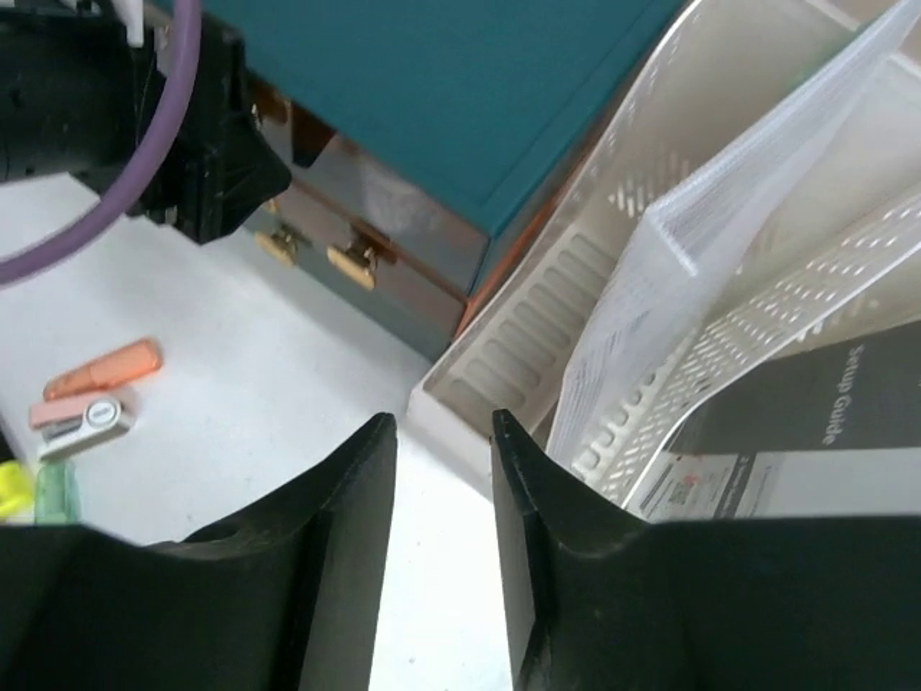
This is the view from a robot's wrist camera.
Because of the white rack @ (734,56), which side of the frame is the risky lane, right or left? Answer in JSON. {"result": "right"}
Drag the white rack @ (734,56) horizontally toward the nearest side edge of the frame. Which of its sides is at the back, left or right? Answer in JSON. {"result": "left"}
